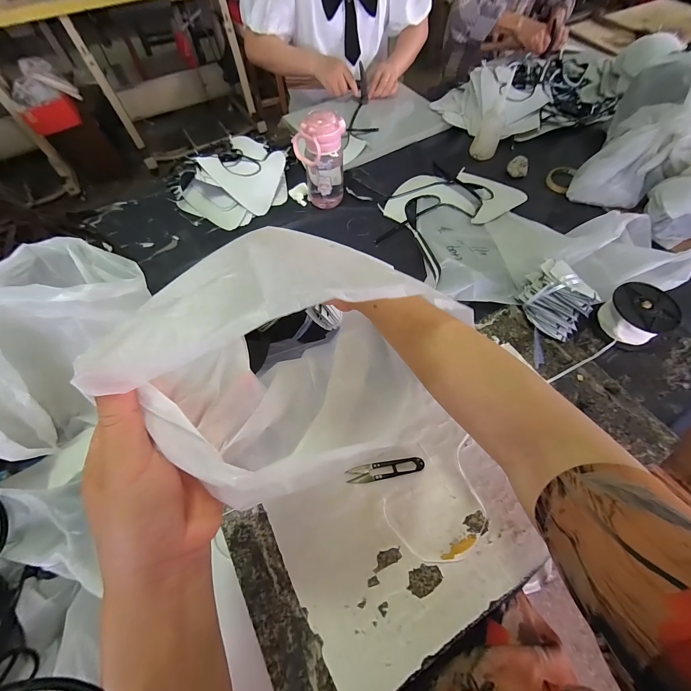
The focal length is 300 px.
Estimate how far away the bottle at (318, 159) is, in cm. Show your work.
Endpoints: (323, 109), (319, 208)
Actual size ≈ 20.7 cm
Size in the image = √((323 - 319)² + (208 - 109)²) = 99 px
Depth = focal length · actual size / size in the image = 300 · 20.7 / 99 = 62.7 cm
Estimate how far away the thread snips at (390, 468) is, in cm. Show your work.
Endpoints: (347, 479), (425, 465)
Actual size ≈ 10.6 cm
Size in the image = √((425 - 347)² + (479 - 465)²) = 79 px
Depth = focal length · actual size / size in the image = 300 · 10.6 / 79 = 40.3 cm
